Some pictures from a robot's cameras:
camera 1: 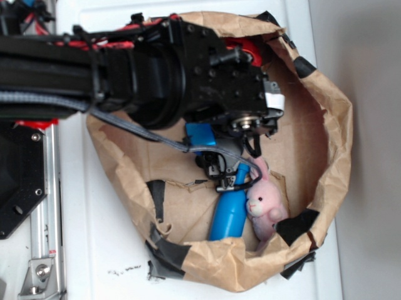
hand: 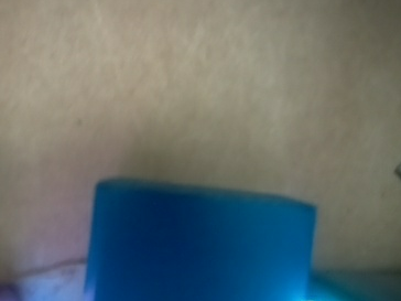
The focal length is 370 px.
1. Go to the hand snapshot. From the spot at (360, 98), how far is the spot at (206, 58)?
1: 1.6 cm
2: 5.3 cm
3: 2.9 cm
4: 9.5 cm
3: 2.9 cm
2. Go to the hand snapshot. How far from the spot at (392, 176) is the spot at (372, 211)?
0.7 cm
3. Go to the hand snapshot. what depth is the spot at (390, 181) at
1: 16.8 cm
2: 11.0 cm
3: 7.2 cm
3: 7.2 cm
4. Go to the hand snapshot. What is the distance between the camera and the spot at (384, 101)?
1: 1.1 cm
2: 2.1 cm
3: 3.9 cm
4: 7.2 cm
4: 7.2 cm
